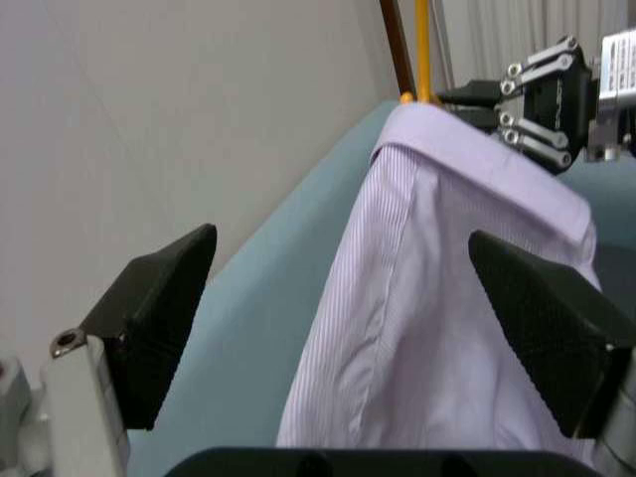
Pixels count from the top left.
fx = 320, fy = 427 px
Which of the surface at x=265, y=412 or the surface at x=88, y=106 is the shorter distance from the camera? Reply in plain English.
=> The surface at x=88, y=106 is the nearer one.
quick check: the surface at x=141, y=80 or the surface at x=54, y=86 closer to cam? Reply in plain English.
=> The closer one is the surface at x=54, y=86.
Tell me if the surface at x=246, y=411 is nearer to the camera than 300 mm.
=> nope
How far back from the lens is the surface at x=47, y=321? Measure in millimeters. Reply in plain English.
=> 478 mm.
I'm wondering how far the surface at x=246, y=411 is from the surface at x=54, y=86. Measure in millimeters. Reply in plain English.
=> Roughly 526 mm.
